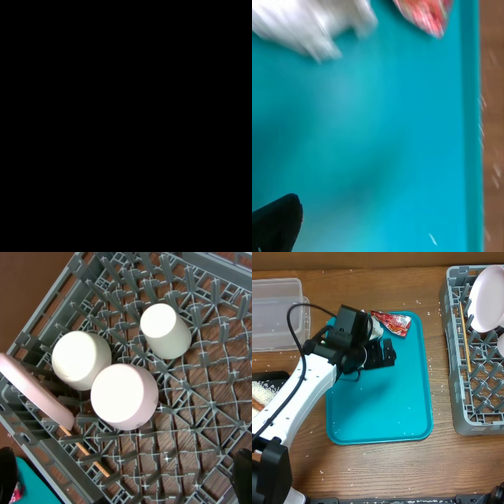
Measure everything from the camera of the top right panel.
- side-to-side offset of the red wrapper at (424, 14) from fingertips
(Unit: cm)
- 1.4 cm to the right
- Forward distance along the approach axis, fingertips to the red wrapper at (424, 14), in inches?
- Approximately 6.8 in
